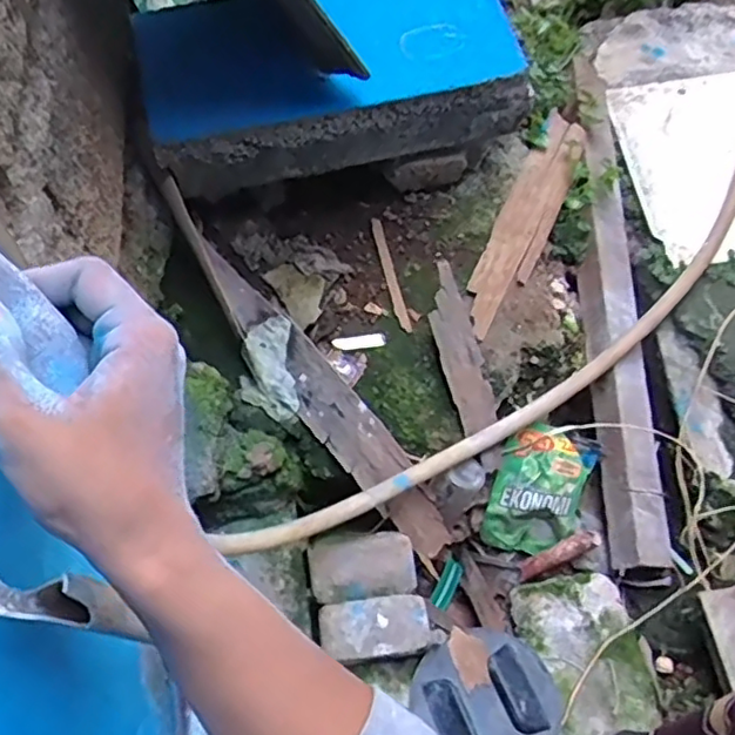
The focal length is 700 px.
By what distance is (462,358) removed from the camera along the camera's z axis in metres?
0.741

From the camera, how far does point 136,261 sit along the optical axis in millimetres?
704

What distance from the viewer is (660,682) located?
2.166 feet

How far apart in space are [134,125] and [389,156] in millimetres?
266

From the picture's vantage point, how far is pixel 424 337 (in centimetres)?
75.9

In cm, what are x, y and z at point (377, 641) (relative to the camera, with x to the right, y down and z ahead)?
(0.9, 25.6, 65.2)

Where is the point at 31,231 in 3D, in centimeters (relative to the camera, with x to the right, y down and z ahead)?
(-21.4, -8.6, 44.4)

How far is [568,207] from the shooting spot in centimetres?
83.0

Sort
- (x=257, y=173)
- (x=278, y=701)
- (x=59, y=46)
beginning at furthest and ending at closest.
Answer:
(x=257, y=173), (x=59, y=46), (x=278, y=701)

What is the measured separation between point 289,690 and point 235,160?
0.556 metres

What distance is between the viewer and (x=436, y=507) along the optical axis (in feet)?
2.419

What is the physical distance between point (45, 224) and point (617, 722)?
2.099ft

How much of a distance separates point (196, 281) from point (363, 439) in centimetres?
24.5

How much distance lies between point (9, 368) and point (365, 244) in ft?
1.926

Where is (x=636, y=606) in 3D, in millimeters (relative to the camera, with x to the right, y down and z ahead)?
(278, 247, 722)

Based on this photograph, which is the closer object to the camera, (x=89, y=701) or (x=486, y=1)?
(x=89, y=701)

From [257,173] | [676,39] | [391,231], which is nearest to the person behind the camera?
[257,173]

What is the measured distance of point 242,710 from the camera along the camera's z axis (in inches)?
10.46

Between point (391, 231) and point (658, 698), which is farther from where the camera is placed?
point (391, 231)

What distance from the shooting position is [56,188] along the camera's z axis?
50.0 cm

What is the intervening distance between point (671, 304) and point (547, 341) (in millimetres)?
157

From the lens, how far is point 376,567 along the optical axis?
0.687 m

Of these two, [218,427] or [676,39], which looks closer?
[218,427]
